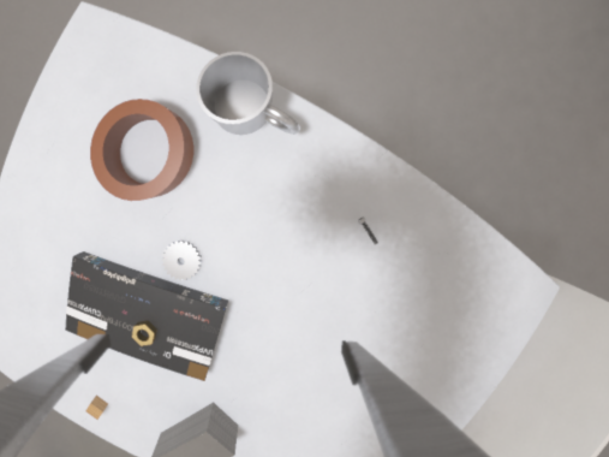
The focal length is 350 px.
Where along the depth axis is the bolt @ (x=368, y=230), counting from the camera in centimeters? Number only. 40.1
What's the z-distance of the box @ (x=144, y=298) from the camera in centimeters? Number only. 36.5
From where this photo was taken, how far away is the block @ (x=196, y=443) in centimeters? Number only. 36.4
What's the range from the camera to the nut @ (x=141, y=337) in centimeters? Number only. 36.5
